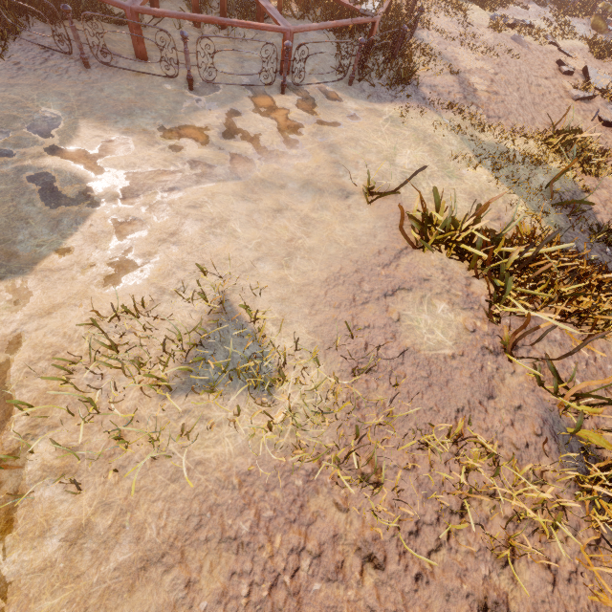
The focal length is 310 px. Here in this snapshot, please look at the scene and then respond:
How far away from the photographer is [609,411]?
4.13 metres

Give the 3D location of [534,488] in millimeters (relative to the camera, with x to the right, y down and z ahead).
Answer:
(2345, 1873, 3146)

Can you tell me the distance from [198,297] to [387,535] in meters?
3.34

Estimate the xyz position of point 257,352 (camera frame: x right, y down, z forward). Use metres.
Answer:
(-0.56, 0.53, 3.53)

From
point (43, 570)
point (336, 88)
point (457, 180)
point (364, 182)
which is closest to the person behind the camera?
point (43, 570)

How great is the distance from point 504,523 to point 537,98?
12.4m

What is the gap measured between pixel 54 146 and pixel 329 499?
646cm

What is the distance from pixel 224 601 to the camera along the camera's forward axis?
8.55ft

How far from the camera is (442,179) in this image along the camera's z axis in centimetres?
620

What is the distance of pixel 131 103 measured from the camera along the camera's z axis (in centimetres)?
584

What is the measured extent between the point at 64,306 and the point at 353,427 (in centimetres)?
367

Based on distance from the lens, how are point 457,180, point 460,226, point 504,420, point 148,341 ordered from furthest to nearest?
point 457,180 → point 460,226 → point 504,420 → point 148,341

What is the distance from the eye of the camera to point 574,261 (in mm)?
5383

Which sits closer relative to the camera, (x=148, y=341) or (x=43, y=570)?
(x=43, y=570)

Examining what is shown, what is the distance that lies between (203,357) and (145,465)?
1.18m

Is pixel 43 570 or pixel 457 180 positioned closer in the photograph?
pixel 43 570

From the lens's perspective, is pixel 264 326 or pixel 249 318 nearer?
pixel 264 326

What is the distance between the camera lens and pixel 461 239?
4637 millimetres

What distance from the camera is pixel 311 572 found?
278 cm

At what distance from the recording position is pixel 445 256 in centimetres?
508

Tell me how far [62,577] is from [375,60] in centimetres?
1141

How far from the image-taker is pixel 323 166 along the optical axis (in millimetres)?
5824

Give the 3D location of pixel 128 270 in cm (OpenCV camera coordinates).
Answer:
(-233, -47, 402)
